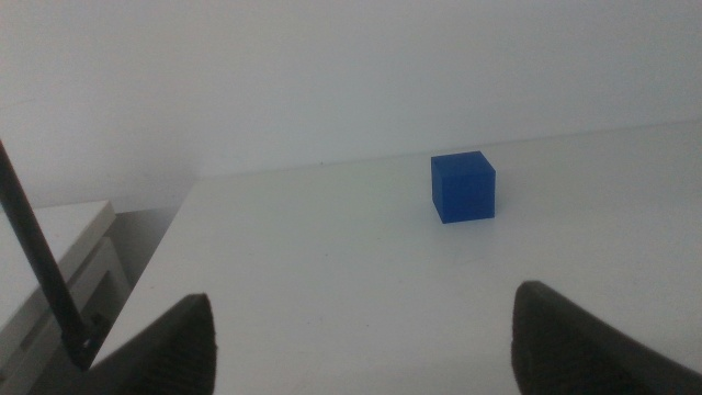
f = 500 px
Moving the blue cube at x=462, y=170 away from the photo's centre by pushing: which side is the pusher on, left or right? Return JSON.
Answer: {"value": "left"}
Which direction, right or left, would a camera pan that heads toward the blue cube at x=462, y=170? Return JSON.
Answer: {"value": "right"}
